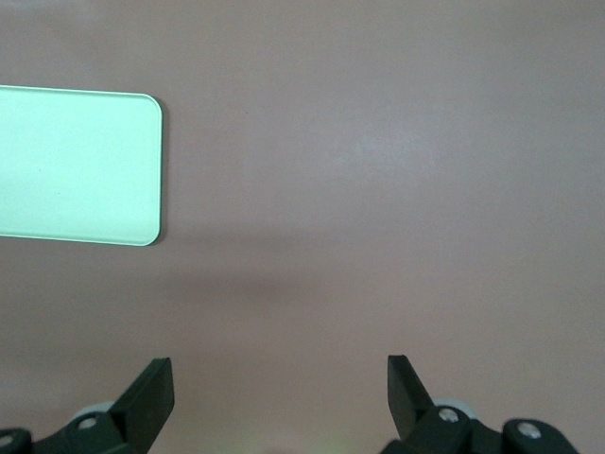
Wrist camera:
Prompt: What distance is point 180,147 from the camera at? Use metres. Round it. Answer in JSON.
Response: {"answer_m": 0.64}

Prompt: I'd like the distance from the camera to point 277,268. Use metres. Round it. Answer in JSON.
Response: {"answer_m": 0.66}

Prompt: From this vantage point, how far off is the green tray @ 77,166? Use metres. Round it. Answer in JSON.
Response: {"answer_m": 0.65}

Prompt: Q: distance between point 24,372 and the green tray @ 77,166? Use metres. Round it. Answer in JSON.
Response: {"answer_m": 0.42}

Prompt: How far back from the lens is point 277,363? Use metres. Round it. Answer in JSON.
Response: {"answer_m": 0.68}

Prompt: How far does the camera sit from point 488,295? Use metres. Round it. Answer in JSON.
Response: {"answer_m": 0.65}

